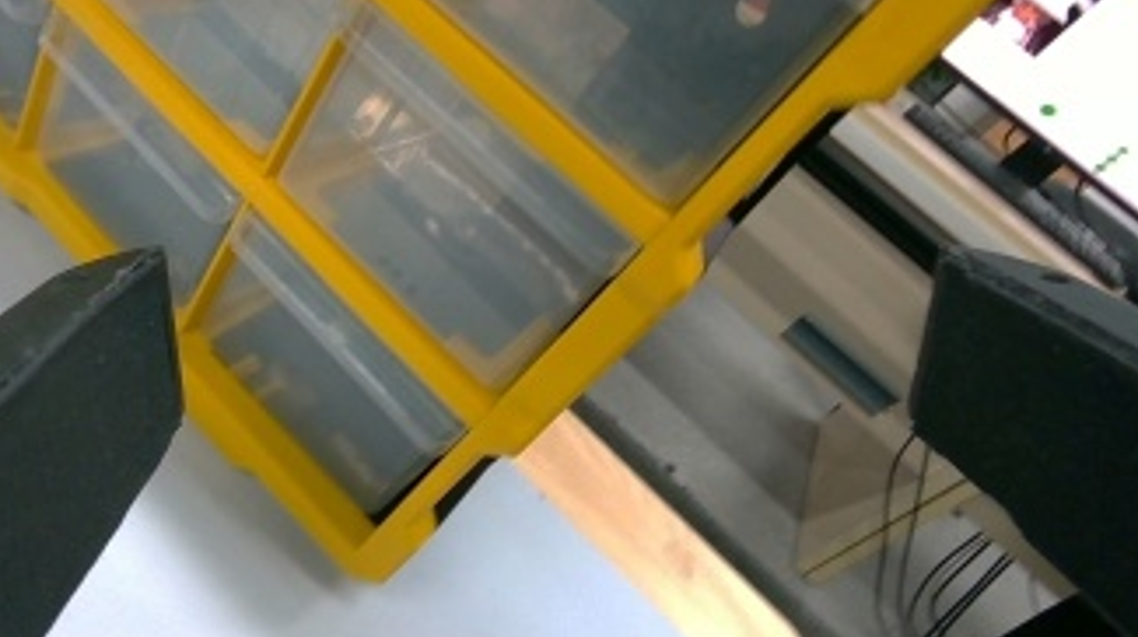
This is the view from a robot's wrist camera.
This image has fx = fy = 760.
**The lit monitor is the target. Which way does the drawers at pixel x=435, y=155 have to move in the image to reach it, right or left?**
Right

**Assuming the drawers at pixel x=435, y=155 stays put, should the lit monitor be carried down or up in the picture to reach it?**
Down

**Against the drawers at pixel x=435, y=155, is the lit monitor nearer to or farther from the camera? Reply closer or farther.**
Farther

